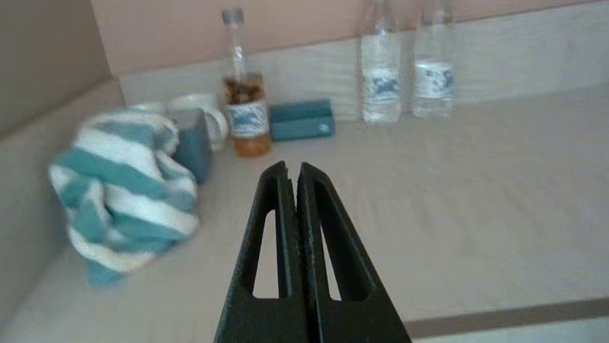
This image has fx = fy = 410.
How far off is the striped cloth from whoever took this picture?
Approx. 0.458 meters
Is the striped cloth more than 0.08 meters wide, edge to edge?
Yes
